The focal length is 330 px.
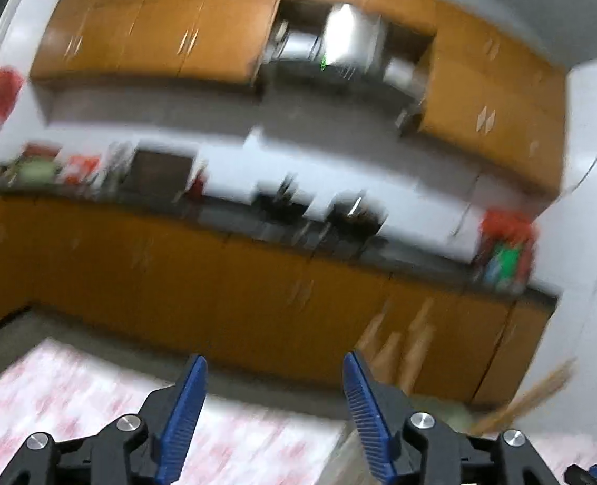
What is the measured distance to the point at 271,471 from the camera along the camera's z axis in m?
0.33

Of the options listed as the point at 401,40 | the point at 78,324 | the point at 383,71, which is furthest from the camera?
the point at 383,71

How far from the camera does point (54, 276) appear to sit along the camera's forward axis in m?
1.44

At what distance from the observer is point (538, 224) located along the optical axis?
188.4cm

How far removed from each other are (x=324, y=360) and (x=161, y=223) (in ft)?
3.40

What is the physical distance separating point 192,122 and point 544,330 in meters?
2.62

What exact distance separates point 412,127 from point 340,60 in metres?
0.59

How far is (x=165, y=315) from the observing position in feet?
4.87

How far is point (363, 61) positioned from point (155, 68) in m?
1.15

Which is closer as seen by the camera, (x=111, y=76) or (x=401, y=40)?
(x=111, y=76)

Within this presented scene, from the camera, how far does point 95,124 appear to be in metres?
1.90

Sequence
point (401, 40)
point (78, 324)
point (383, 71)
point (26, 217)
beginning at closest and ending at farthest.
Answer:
point (26, 217), point (78, 324), point (401, 40), point (383, 71)

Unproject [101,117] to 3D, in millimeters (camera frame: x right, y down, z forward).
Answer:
(-1376, -942, 1897)

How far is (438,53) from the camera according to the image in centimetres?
154.9

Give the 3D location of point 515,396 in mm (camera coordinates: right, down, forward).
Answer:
(1463, 956, 1621)

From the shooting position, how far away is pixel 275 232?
1.51 metres

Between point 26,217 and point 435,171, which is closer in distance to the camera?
point 26,217

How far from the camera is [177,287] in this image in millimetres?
1467

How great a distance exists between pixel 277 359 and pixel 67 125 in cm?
224.1

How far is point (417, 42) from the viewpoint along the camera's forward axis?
5.527 feet

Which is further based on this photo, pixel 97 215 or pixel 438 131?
pixel 438 131

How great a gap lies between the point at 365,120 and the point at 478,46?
37.26 inches

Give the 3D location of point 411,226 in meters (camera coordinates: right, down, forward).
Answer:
(0.741, -0.118, 2.054)
